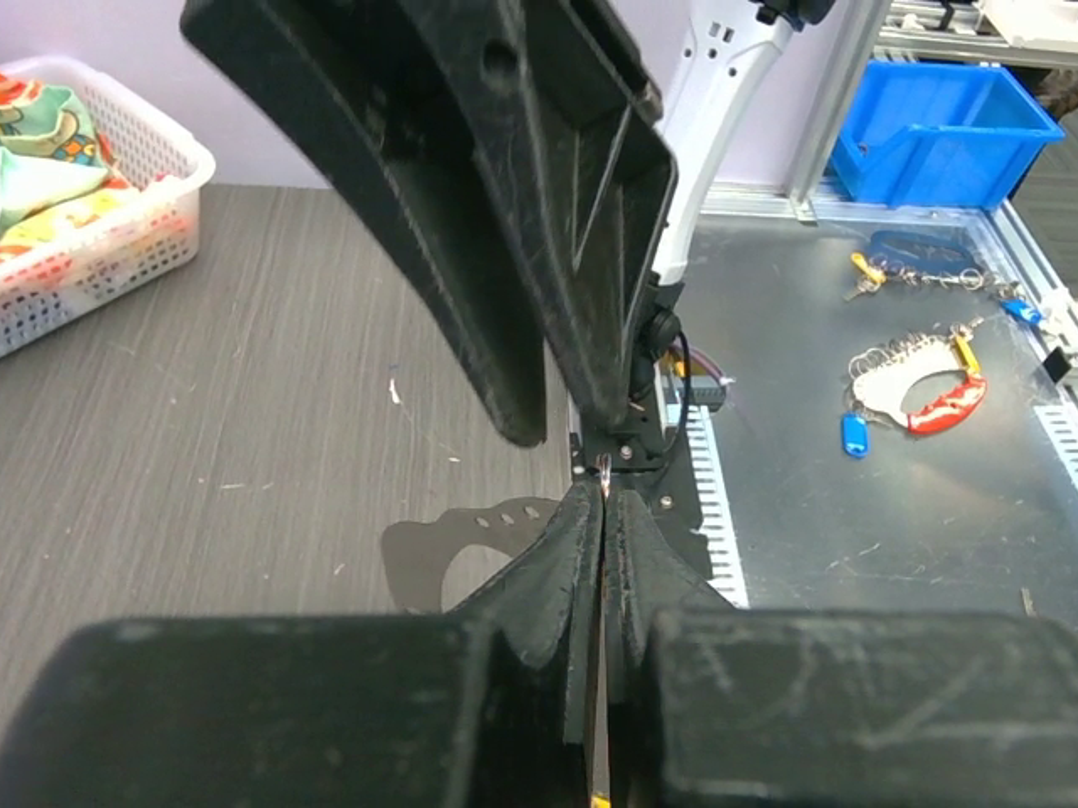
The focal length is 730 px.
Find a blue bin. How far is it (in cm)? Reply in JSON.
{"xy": [945, 133], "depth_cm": 82.0}
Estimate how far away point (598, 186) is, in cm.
17.8
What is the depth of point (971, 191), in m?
0.896
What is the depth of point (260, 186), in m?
0.793
